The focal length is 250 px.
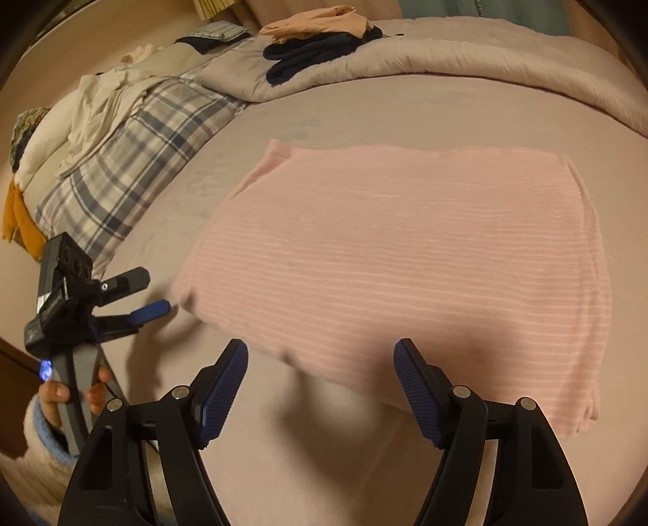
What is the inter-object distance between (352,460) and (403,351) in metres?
0.070

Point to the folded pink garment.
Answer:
(405,259)

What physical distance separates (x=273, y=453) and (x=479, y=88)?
0.452 metres

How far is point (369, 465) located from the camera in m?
0.101

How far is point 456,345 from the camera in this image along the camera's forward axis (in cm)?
10.6

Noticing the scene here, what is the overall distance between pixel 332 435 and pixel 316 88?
53.8 cm

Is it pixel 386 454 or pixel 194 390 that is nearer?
pixel 194 390

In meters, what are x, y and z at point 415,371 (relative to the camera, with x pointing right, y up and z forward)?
(0.031, -0.032, 0.079)

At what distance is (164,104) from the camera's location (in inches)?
15.23

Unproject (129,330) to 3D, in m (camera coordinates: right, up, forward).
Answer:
(-0.164, -0.044, 0.160)

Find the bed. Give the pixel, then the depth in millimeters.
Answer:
(405,117), 237 millimeters

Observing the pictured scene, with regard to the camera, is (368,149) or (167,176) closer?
(368,149)

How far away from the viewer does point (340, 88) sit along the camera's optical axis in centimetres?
35.1

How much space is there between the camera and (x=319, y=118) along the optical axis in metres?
0.308

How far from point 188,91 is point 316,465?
0.727m

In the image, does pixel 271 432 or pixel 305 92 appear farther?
pixel 305 92

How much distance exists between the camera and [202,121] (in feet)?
1.435

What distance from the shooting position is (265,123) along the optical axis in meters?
0.378

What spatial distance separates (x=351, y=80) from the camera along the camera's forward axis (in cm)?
35.9
